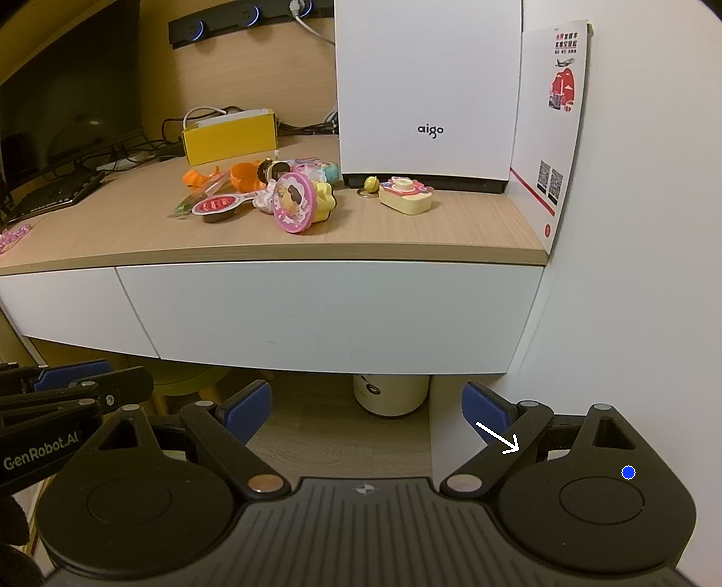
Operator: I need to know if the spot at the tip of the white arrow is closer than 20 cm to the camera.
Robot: yes
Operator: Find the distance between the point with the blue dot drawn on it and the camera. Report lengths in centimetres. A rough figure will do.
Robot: From the viewpoint of this photo, the point with the blue dot drawn on it is 5 cm away.
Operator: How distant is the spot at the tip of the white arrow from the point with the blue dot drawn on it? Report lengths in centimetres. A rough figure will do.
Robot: In the real scene, the point with the blue dot drawn on it and the spot at the tip of the white arrow are separated by 3 cm, point to point.
